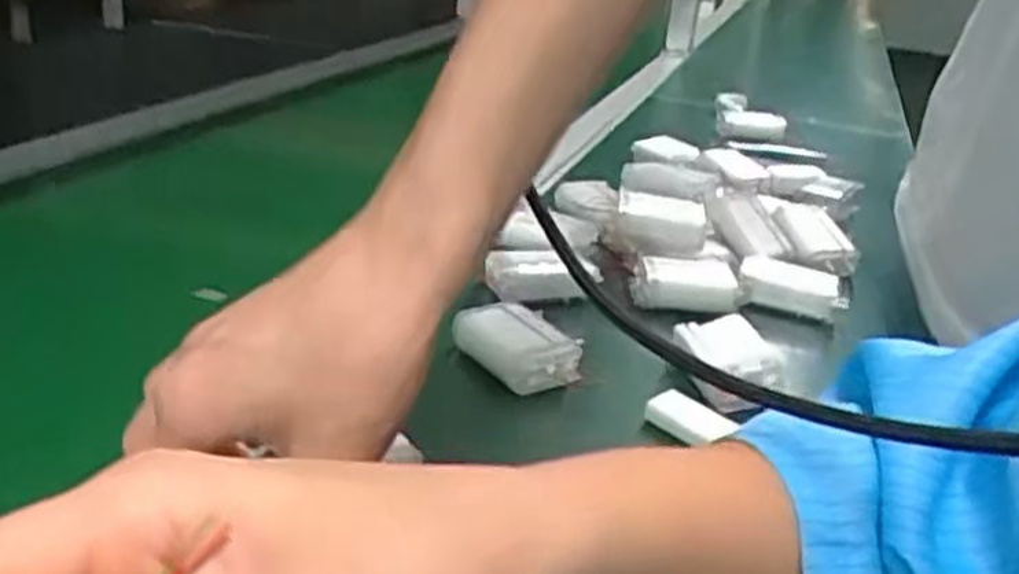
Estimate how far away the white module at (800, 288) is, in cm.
60.3
